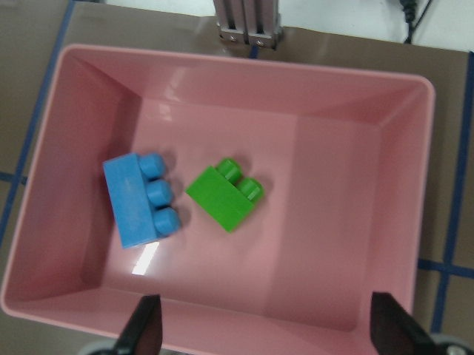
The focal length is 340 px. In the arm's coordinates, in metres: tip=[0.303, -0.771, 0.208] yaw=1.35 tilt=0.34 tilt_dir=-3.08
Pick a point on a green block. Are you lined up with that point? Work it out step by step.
Green block: at (227, 200)
Where the gripper would land: (271, 273)
Offset right in the picture ≈ -0.040 m
Offset up in the picture ≈ 0.074 m
Picture right, in the arm's axes = (cos(yaw), sin(yaw)) = (cos(1.35), sin(1.35)) = (0.219, 0.976)
Picture up, in the arm's axes = (-sin(yaw), cos(yaw)) = (-0.976, 0.219)
Move = offset right × picture right + offset up × picture up = -0.040 × (0.219, 0.976) + 0.074 × (-0.976, 0.219) = (-0.081, -0.023) m
Goal = tip + move = (0.303, -0.771) + (-0.081, -0.023) = (0.222, -0.794) m
Distance to move = √((-0.081)² + (-0.023)²) = 0.084 m
Lined up (within 0.02 m)? 0.084 ≥ 0.02, so no
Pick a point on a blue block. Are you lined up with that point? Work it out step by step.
Blue block: at (141, 196)
Where the gripper would land: (271, 273)
Offset right in the picture ≈ -0.130 m
Offset up in the picture ≈ 0.082 m
Picture right, in the arm's axes = (cos(yaw), sin(yaw)) = (cos(1.35), sin(1.35)) = (0.219, 0.976)
Picture up, in the arm's axes = (-sin(yaw), cos(yaw)) = (-0.976, 0.219)
Move = offset right × picture right + offset up × picture up = -0.130 × (0.219, 0.976) + 0.082 × (-0.976, 0.219) = (-0.109, -0.109) m
Goal = tip + move = (0.303, -0.771) + (-0.109, -0.109) = (0.194, -0.880) m
Distance to move = √((-0.109)² + (-0.109)²) = 0.154 m
Lined up (within 0.02 m)? 0.154 ≥ 0.02, so no
